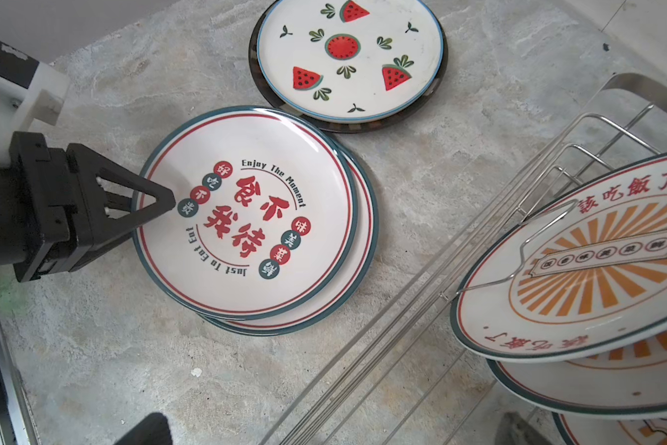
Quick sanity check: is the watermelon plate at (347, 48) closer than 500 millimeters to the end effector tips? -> yes
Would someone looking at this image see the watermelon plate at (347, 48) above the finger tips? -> yes
